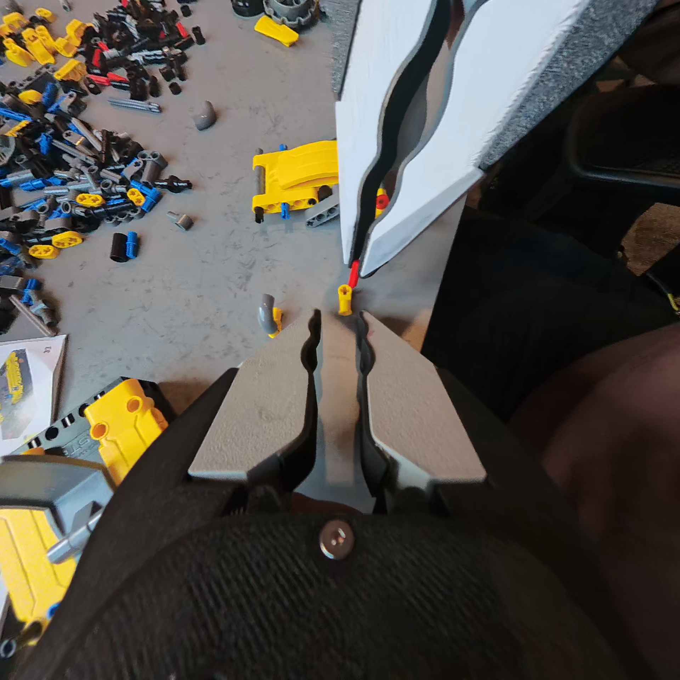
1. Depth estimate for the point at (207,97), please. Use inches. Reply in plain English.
The z-distance from the camera to the point at (207,97) is 8.4 in.
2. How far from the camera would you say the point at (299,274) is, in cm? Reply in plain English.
From the viewpoint of this photo, the point at (299,274) is 17.0 cm away.
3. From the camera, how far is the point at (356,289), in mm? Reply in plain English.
The distance from the camera to the point at (356,289) is 166 mm.
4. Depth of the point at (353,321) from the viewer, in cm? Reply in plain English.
The distance from the camera to the point at (353,321) is 16.1 cm.
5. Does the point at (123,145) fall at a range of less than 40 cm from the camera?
Yes
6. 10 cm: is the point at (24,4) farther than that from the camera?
Yes
